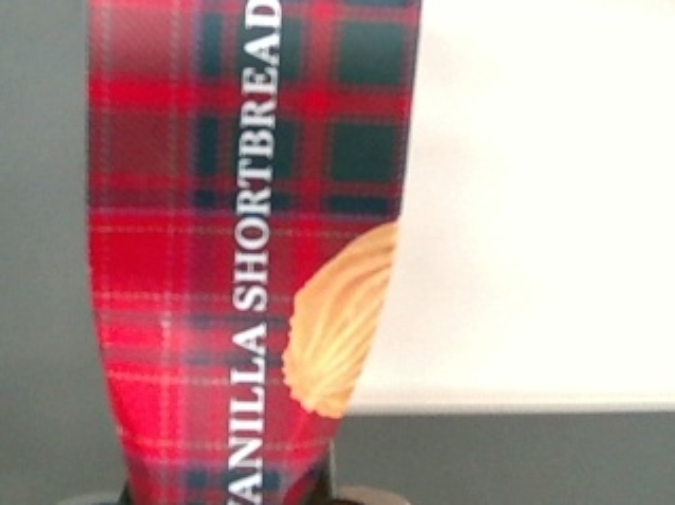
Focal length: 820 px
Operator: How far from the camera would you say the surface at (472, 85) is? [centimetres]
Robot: 38.3 centimetres.
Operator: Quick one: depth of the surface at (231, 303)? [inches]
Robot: About 4.3 inches.
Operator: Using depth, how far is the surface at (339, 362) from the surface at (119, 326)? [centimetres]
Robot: They're about 3.0 centimetres apart.
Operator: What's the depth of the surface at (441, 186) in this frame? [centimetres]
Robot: Estimated at 39.4 centimetres.
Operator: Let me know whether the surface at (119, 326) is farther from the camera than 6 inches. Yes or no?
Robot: no
